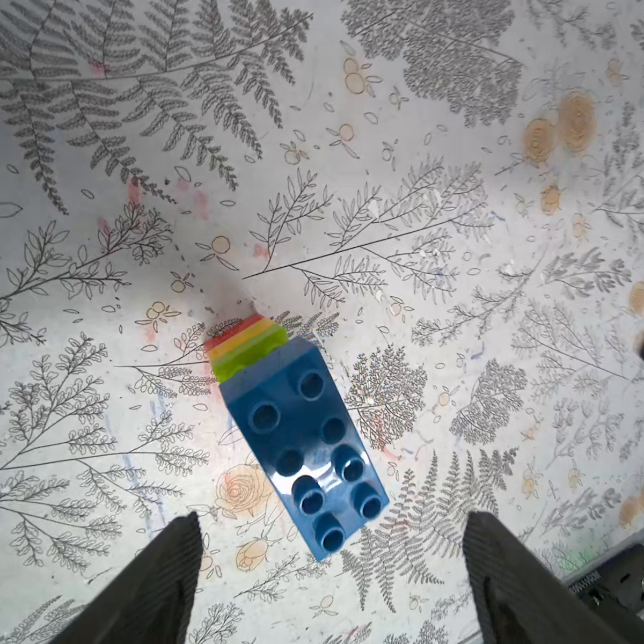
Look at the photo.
Are the fingers to the left of the blue brick at (x=283, y=399)? Return a boolean. -> False
Moving forward 47 mm, would the gripper's fingertips go farther than the blue brick at (x=283, y=399)? Return a boolean. -> True
what vertical direction in the picture gets the gripper closer to the blue brick at (x=283, y=399), down or up? -> Up
